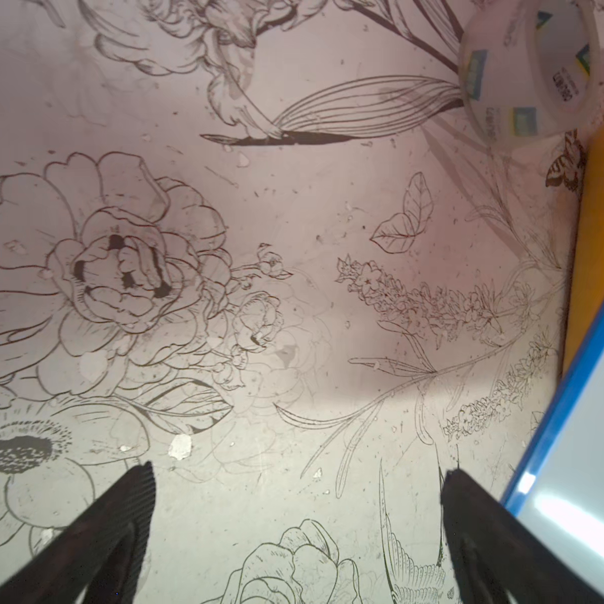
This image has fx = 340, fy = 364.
Q: fingertip offset to the tape roll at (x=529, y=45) in gripper frame? -> right 14.9 cm, up 12.5 cm, forward 20.2 cm
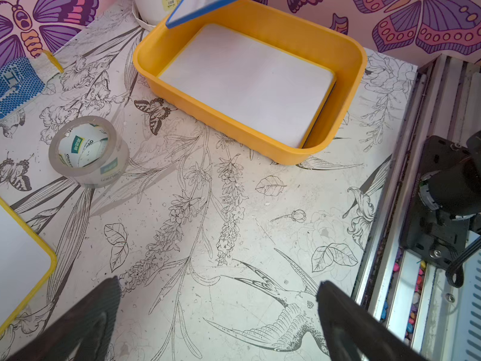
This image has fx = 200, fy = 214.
Q: fingertip offset to the whiteboard at (x=253, y=81) in gripper frame? -> right 6.6 cm, up 6.5 cm, forward 35.6 cm
